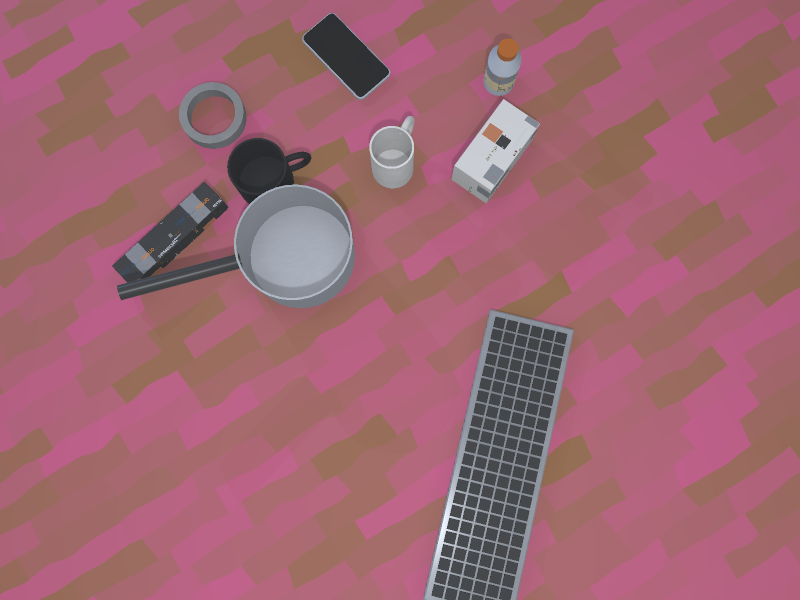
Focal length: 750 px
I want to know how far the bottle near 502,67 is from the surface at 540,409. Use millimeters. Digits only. 514
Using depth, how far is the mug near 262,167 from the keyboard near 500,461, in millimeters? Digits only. 584
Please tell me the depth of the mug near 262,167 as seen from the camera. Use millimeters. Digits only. 1187
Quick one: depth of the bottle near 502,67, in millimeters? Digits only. 1124
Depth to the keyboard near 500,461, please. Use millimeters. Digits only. 1104
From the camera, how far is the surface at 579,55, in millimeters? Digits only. 1218
